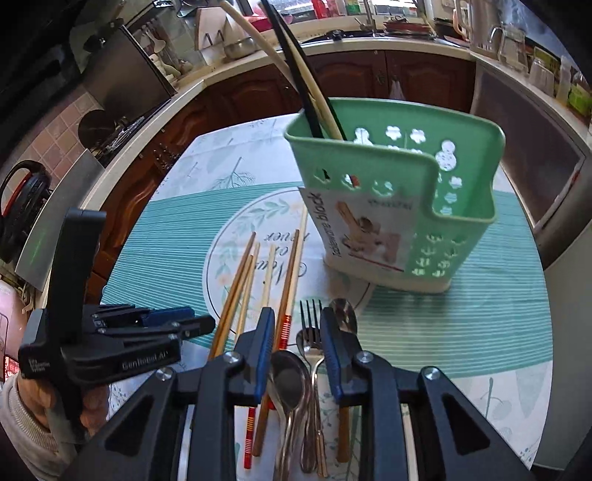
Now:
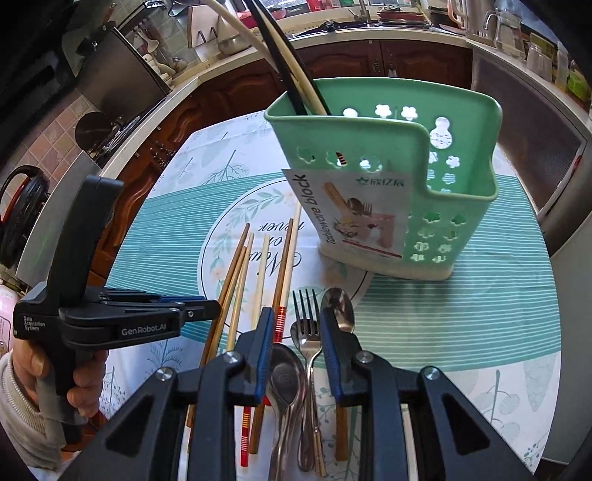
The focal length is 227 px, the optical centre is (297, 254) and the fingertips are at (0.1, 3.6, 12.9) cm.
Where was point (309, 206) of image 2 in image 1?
[319, 221]
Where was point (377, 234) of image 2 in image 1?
[383, 250]
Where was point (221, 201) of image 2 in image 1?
[226, 208]
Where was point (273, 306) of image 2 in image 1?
[278, 313]
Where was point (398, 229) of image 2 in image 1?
[403, 246]
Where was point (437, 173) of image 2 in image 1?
[440, 193]
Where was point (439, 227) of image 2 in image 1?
[440, 245]
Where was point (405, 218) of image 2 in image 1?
[410, 237]
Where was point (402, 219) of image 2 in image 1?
[407, 238]
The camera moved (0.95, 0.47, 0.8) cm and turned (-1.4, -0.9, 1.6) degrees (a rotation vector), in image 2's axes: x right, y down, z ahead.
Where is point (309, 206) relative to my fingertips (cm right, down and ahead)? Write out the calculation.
Match in image 1: (319, 221)
Lens distortion: small
Corrected for the turn = (319, 221) rotated by (1.4, 0.9, -1.6) degrees = (322, 215)
Disparity in x = 322 − 309 = 13 px
Pixels from centre = 322 − 297 = 25 px
Depth = (focal length × move right − pixels from centre × move ahead) ÷ disparity = (227 × 0.95 − 25 × 0.8) ÷ 13 = (215.65 − 20) ÷ 13 = 195.65 ÷ 13 = 15.1 cm
Right of the camera = (x − centre x) × depth ÷ focal length = (309 − 297) × 15.1 ÷ 227 = 0.8 cm
Down from the camera = (y − centre y) × depth ÷ focal length = (206 − 254) × 15.1 ÷ 227 = -3.2 cm
From the fingertips = (right, down, depth) − fingertips = (0.8, -3.2, 15.1) − (0.1, 3.6, 12.9) = (0.7, -6.8, 2.2) cm
Would the fingertips close on that exact spot? no
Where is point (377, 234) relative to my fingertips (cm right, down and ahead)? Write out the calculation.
Match in image 1: (383, 250)
Lens distortion: small
Corrected for the turn = (383, 250) rotated by (1.4, 0.9, -1.6) degrees = (387, 242)
Disparity in x = 387 − 377 = 10 px
Pixels from centre = 387 − 297 = 90 px
Depth = (focal length × move right − pixels from centre × move ahead) ÷ disparity = (227 × 0.95 − 90 × 0.8) ÷ 10 = (215.65 − 72) ÷ 10 = 143.65 ÷ 10 = 14.4 cm
Right of the camera ≈ 5.4 cm
Down from the camera ≈ -1.4 cm
From the fingertips = (right, down, depth) − fingertips = (5.4, -1.4, 14.4) − (0.1, 3.6, 12.9) = (5.3, -5.0, 1.5) cm
Would the fingertips close on that exact spot? no
